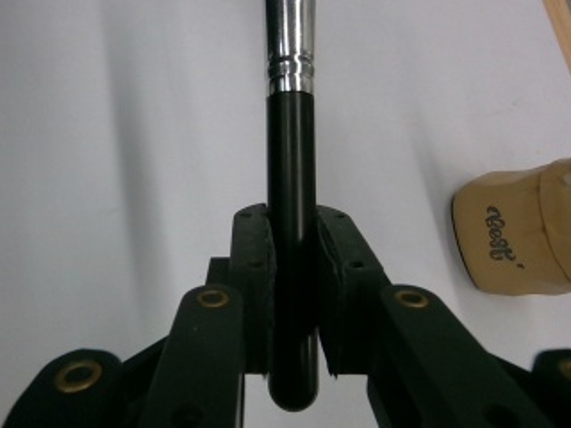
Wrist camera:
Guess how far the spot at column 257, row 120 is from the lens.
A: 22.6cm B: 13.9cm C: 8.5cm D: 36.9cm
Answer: A: 22.6cm
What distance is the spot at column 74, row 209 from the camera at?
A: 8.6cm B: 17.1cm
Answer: B: 17.1cm
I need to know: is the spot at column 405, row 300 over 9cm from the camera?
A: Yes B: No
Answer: B: No
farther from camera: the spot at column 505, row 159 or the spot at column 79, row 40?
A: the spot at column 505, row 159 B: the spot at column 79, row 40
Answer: A: the spot at column 505, row 159
